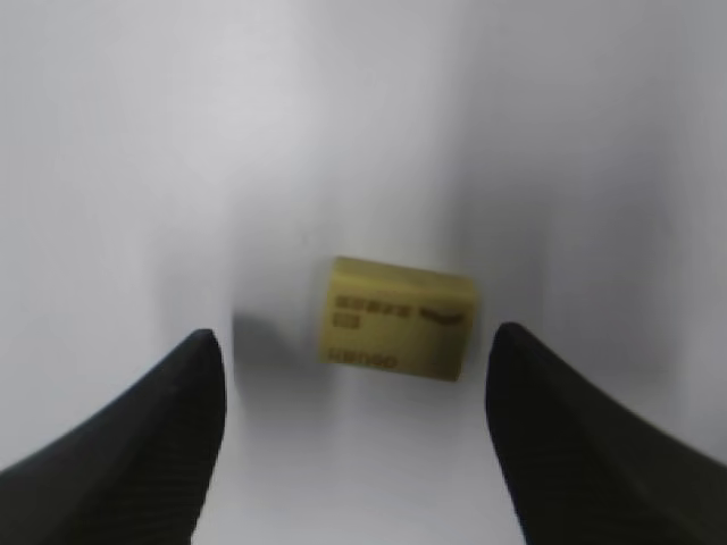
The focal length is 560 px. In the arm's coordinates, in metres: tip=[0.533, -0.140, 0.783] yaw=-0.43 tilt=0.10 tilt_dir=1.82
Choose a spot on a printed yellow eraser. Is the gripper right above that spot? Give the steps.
Printed yellow eraser: at (400, 317)
Going straight down, the gripper lands at: (360, 368)
Error right in the picture ~ 0.008 m
Error up in the picture ~ 0.015 m
Picture right, in the arm's axes = (cos(yaw), sin(yaw)) = (cos(-0.43), sin(-0.43)) = (0.909, -0.417)
Picture up, in the arm's axes = (-sin(yaw), cos(yaw)) = (0.417, 0.909)
Move = error right * picture right + error up * picture up = 0.008 * (0.909, -0.417) + 0.015 * (0.417, 0.909) = (0.014, 0.010) m
Target = tip + move = (0.533, -0.140) + (0.014, 0.010) = (0.547, -0.130) m
Distance to move = sqrt(0.014**2 + 0.010**2) = 0.017 m
Lined up (within 0.02 m)? 0.017 < 0.02, so yes
